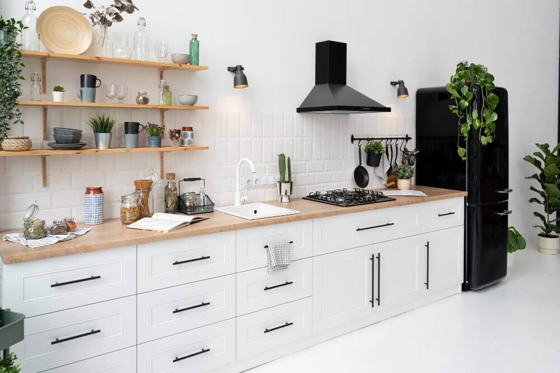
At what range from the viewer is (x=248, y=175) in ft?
11.5

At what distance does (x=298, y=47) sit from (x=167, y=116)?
1.29 meters

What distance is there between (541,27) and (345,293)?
492cm

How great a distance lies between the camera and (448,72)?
4.83m

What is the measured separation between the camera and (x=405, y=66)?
4461 mm

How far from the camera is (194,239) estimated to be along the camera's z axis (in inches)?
99.8

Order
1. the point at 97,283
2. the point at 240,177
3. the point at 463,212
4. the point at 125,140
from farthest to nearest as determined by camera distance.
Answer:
the point at 463,212 > the point at 240,177 > the point at 125,140 > the point at 97,283

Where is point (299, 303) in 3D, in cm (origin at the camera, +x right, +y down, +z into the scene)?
(13, 76, 301)

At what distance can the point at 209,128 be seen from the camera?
323cm

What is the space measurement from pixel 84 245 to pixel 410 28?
3.65 metres

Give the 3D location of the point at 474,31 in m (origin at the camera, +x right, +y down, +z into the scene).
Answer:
(2.14, -1.71, 5.06)

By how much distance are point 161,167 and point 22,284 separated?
119 cm

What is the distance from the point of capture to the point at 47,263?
82.7 inches

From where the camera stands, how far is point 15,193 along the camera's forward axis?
8.39 ft

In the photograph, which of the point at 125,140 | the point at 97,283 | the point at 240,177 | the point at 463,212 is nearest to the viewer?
the point at 97,283

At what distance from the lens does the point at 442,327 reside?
3.46m

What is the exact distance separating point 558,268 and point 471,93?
243cm

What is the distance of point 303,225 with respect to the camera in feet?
9.85

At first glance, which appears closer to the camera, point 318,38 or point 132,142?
point 132,142

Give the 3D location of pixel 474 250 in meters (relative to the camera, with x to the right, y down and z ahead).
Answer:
(1.74, 0.57, 4.12)

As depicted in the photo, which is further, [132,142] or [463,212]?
[463,212]

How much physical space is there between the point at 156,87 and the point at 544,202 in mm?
4991

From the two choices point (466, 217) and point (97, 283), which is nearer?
point (97, 283)
